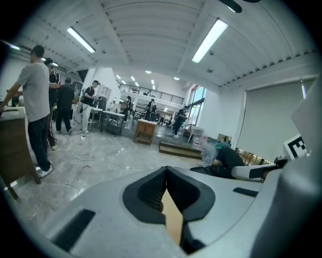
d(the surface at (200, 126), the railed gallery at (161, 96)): 3.21m
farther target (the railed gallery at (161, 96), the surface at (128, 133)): the railed gallery at (161, 96)
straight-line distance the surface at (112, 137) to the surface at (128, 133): 0.56m
